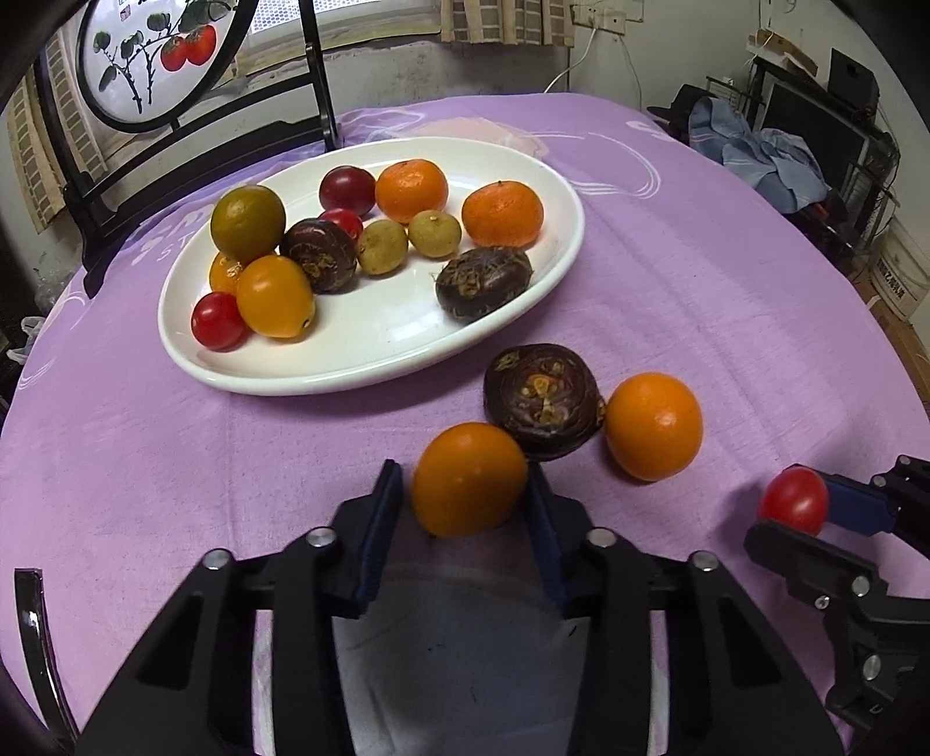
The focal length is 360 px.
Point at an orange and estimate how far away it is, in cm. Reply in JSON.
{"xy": [470, 478], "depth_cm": 9.7}
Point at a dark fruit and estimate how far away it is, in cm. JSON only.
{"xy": [544, 400], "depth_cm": 11.7}
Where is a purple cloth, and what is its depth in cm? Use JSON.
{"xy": [698, 280], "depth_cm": 17.4}
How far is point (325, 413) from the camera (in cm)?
14.1
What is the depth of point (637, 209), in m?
0.214
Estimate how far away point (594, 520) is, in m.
0.113
